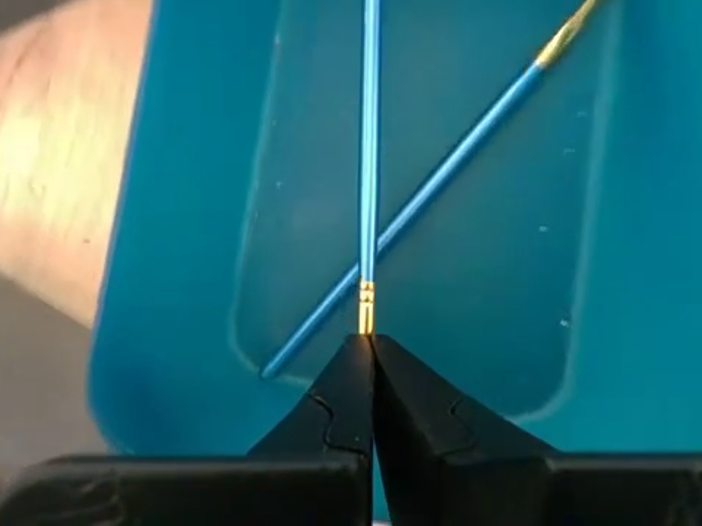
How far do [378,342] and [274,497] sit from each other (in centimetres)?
6.7

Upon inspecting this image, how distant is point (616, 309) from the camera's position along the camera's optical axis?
0.488 ft

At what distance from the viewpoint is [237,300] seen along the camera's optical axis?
0.520ft

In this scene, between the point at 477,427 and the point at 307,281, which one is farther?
the point at 307,281

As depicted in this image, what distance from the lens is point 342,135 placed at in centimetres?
16.0

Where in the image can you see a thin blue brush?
(367,161)

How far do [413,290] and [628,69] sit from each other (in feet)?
0.316

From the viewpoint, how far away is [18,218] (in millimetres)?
166

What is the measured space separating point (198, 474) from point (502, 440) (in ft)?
0.138

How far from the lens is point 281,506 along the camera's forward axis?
0.116ft

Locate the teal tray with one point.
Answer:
(669,219)

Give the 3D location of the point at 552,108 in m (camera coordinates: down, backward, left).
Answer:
(-0.050, -0.158, -0.065)

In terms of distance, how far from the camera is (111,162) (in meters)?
0.165

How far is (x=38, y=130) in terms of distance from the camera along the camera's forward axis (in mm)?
168

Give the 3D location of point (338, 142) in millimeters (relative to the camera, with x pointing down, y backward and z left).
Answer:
(-41, -160, 4)

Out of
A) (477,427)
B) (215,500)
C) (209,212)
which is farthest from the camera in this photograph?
(209,212)

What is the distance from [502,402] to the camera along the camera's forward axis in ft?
0.501

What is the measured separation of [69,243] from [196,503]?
15.9 centimetres

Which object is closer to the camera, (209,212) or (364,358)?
(364,358)
